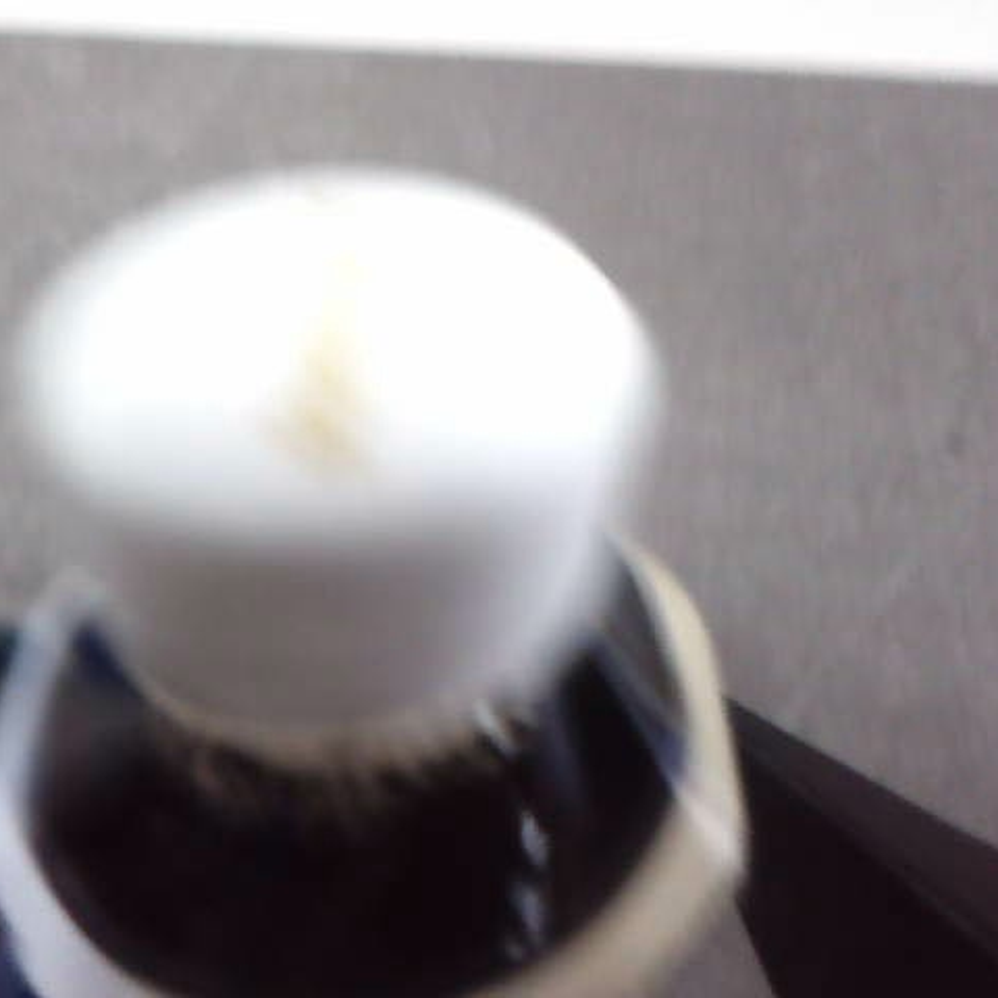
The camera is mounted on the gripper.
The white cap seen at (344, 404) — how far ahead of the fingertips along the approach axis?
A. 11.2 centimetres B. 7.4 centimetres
B
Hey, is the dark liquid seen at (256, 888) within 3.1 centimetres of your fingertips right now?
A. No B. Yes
A
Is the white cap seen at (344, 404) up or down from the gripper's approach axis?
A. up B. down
A
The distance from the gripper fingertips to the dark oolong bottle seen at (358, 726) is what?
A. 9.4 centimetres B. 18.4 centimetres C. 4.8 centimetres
C
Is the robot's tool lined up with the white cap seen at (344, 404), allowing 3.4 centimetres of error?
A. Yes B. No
A
